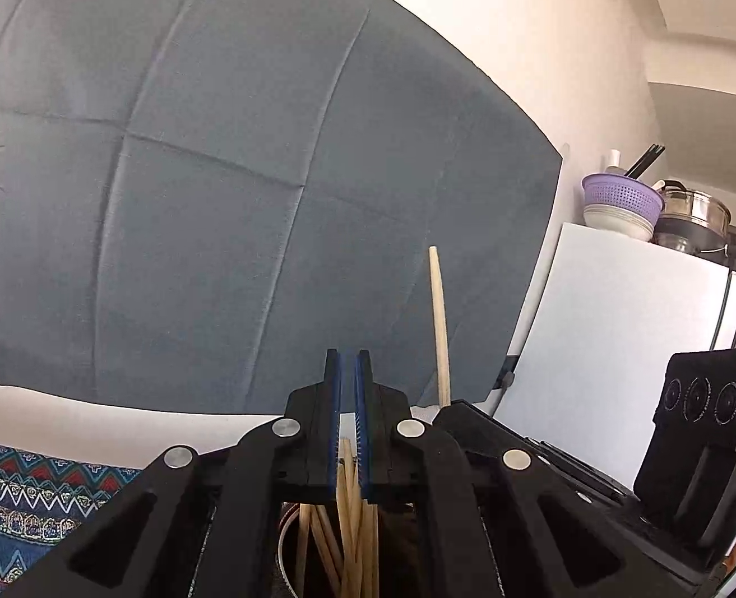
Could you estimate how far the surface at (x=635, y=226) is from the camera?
60.8 cm

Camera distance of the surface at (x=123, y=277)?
28.5 cm

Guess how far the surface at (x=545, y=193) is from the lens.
67.7 cm

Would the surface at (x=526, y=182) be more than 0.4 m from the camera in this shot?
Yep

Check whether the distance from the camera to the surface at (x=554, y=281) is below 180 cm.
Yep

